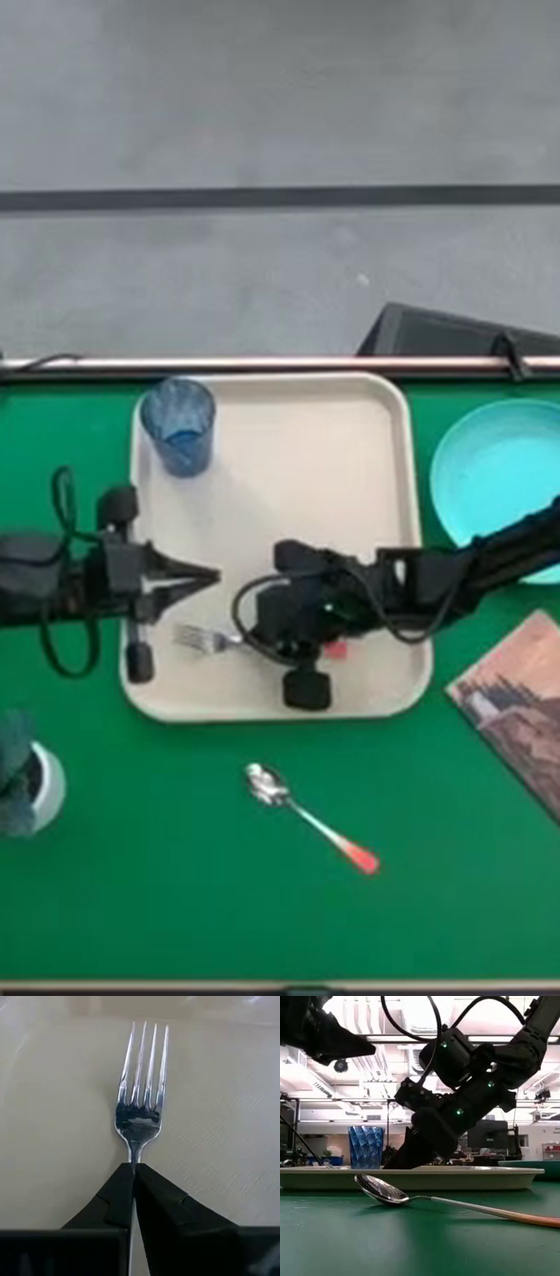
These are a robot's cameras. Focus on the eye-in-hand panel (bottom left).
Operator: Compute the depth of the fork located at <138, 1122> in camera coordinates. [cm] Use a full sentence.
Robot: Measured from the camera, the fork located at <138, 1122> is 12.6 cm away.
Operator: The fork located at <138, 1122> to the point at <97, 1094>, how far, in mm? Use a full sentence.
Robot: Going straight from the fork located at <138, 1122> to the point at <97, 1094> covers 31 mm.
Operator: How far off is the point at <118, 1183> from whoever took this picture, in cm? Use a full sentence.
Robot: The distance from the camera to the point at <118, 1183> is 8.3 cm.
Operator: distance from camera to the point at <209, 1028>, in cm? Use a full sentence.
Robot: Measured from the camera, the point at <209, 1028> is 17.8 cm away.
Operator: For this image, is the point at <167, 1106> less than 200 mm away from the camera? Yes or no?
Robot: yes
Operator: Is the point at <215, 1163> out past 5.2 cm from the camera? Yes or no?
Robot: yes
